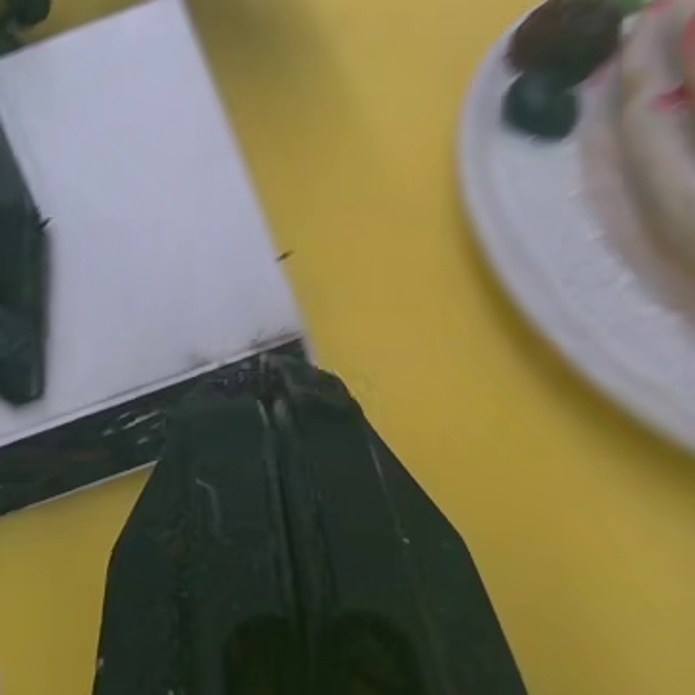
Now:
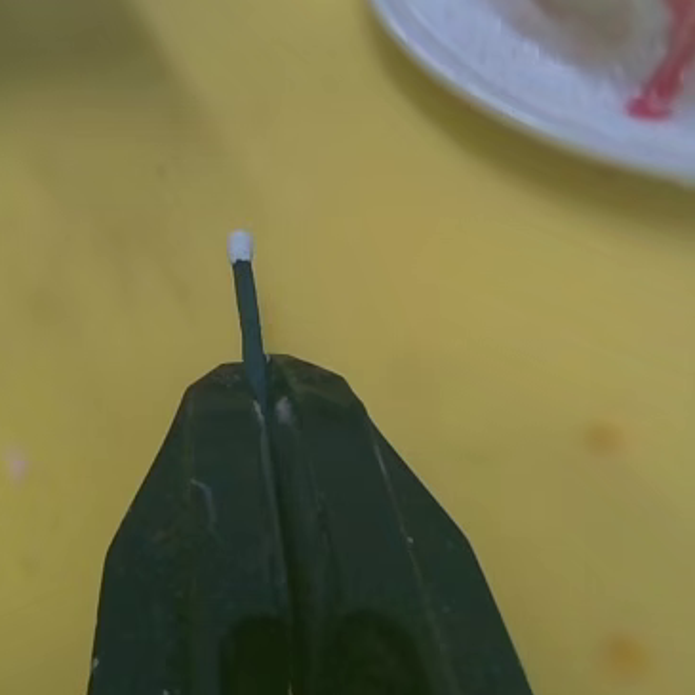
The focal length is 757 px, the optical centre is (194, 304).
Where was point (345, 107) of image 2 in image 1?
[410, 296]
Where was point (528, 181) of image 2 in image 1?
[594, 425]
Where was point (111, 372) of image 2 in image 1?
hidden
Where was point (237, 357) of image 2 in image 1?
hidden
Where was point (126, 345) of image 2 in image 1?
hidden
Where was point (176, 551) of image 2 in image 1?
on the gripper
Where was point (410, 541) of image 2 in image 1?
on the gripper
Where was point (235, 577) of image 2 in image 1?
on the gripper
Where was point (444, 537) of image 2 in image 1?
on the gripper
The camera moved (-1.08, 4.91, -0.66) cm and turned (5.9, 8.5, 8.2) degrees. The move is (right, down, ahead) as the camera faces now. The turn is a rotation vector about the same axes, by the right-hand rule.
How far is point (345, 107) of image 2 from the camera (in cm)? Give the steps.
Match in image 1: (410, 296)
Lens distortion: small
Corrected for the turn = (410, 296) rotated by (-5.9, -8.5, -8.2) degrees = (296, 351)
Shift in y = 351 - 107 = 244 px
Pixels from centre = 351 - 304 = 47 px
Depth = (focal length * move down - pixels from centre * move ahead) / shift = (757 * 4.91 - 47 * (-0.66)) / 244 = (3716.87 - (-31.02)) / 244 = 3747.89 / 244 = 15.4 cm
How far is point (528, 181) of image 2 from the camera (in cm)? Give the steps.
Match in image 1: (594, 425)
Lens distortion: small
Corrected for the turn = (594, 425) rotated by (-5.9, -8.5, -8.2) degrees = (483, 447)
Shift in y = 447 - 181 = 266 px
Pixels from centre = 447 - 304 = 143 px
Depth = (focal length * move down - pixels from centre * move ahead) / shift = (757 * 4.91 - 143 * (-0.66)) / 266 = (3716.87 - (-94.38)) / 266 = 3811.25 / 266 = 14.3 cm
